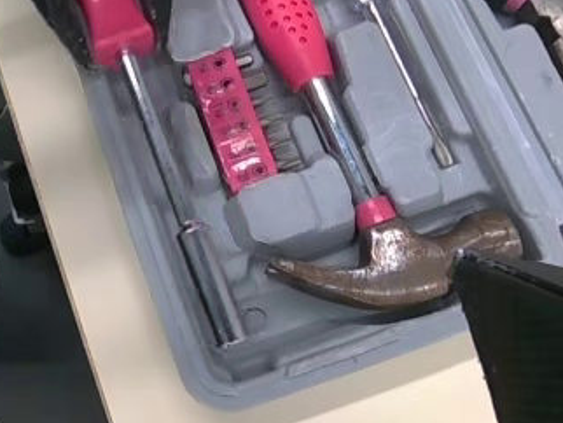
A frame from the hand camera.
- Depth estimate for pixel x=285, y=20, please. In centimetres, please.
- 22.7 centimetres
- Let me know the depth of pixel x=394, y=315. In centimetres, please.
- 21.5 centimetres
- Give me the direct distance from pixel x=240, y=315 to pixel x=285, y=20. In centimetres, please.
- 9.8 centimetres
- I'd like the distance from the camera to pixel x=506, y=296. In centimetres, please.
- 9.3 centimetres
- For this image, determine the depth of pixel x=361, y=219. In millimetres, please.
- 217 millimetres
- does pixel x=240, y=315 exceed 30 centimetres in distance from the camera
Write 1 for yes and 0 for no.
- 0
